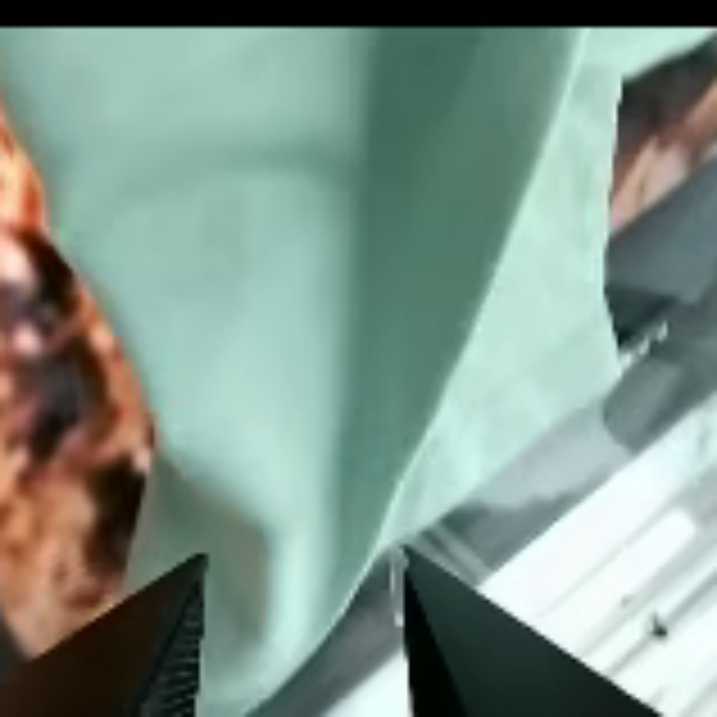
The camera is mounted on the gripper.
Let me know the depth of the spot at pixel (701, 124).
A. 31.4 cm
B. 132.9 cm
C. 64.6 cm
A. 31.4 cm
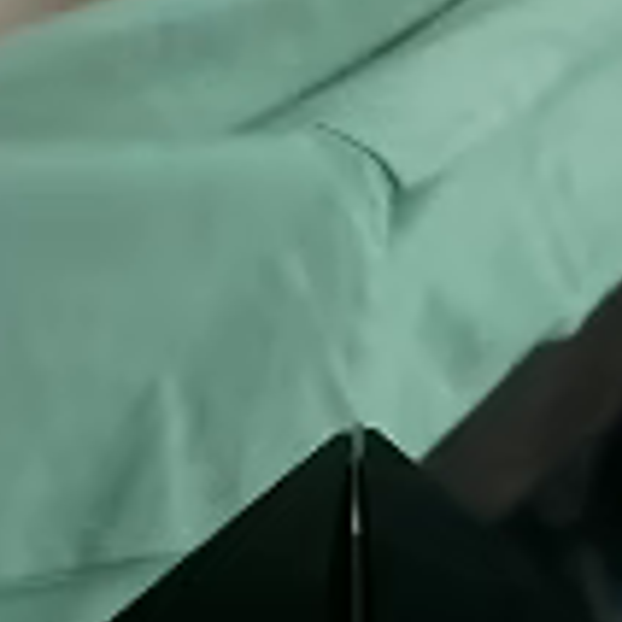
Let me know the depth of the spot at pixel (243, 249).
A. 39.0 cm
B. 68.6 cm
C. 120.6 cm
A. 39.0 cm
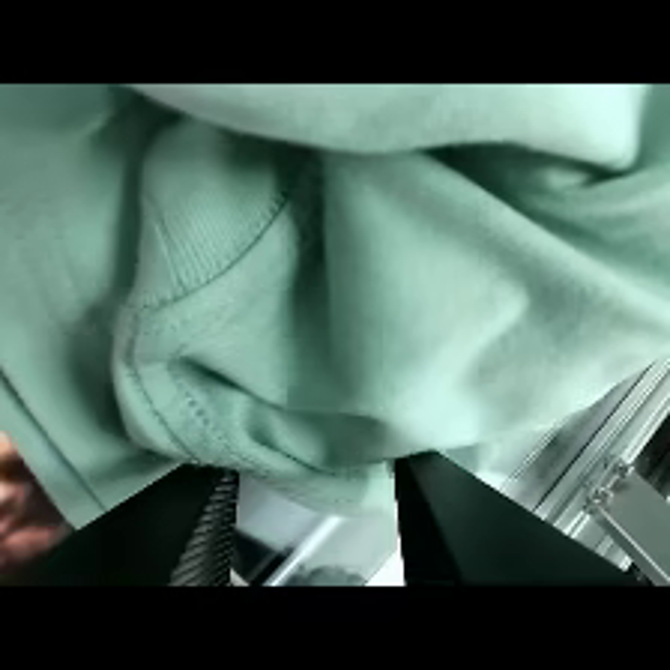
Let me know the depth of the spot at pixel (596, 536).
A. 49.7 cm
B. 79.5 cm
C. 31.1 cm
A. 49.7 cm
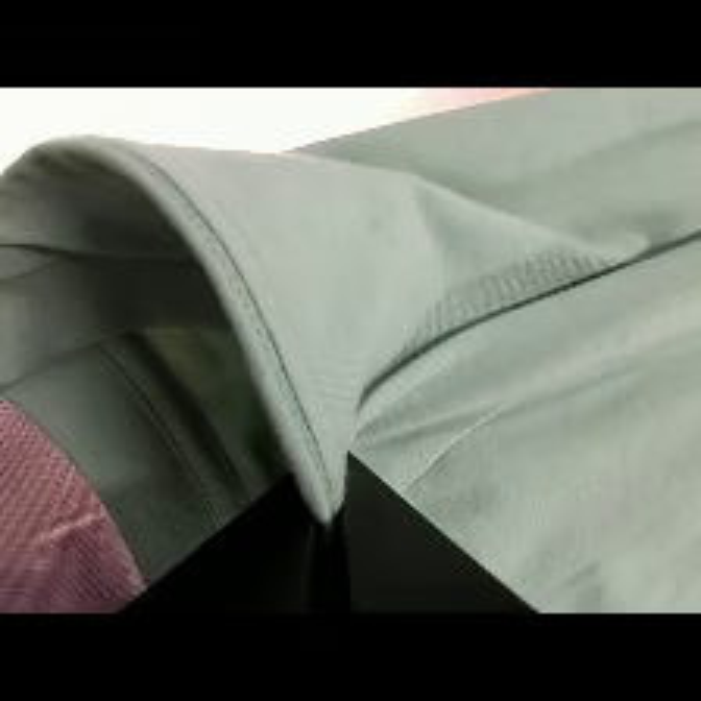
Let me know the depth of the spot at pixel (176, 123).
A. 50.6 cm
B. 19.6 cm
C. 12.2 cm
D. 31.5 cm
B. 19.6 cm
